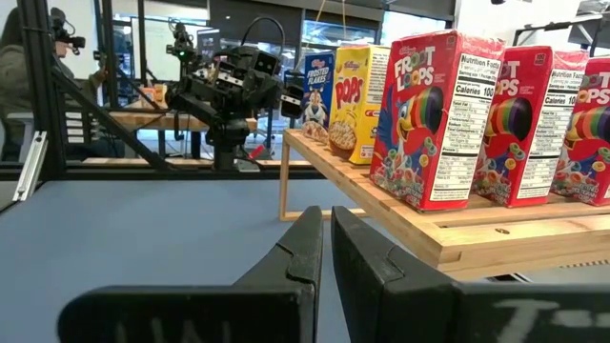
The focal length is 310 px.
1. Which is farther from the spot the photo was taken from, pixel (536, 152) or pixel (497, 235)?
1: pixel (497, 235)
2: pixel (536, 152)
2
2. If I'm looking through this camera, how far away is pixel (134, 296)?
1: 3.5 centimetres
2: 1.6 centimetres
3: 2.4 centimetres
1
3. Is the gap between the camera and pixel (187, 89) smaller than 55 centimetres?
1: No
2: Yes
1
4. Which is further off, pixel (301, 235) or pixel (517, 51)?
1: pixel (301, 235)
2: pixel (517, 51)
2
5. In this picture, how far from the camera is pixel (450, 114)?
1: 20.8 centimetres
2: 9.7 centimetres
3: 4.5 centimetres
1
